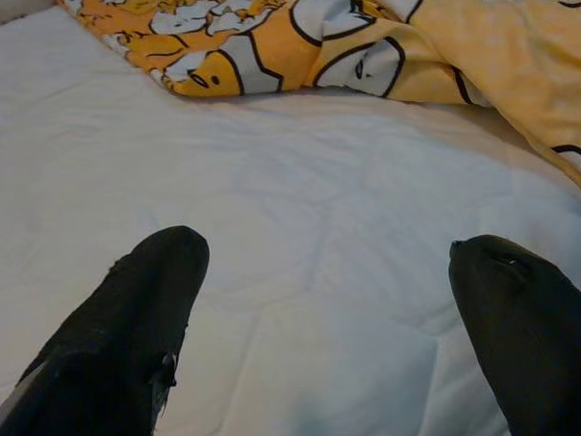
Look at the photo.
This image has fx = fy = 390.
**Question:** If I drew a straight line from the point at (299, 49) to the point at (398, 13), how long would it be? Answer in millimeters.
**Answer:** 109

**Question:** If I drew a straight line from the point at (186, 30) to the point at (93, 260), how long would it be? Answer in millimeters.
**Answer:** 481

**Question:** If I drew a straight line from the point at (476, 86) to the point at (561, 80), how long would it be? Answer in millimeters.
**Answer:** 65

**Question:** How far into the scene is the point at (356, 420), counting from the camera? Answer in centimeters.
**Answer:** 23.0

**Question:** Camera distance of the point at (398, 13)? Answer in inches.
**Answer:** 16.0

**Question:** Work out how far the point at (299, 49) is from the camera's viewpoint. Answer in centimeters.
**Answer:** 42.9

